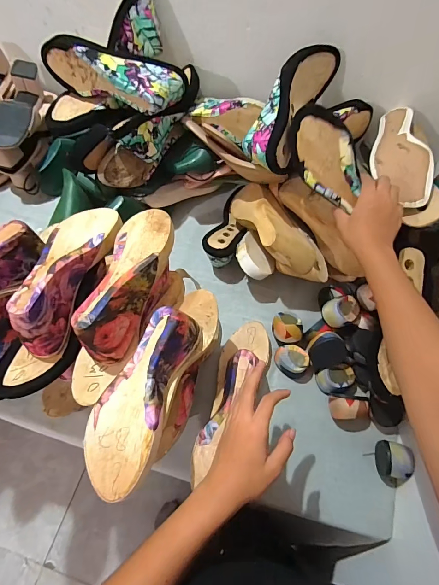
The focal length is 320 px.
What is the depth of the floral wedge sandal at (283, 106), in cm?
51.2
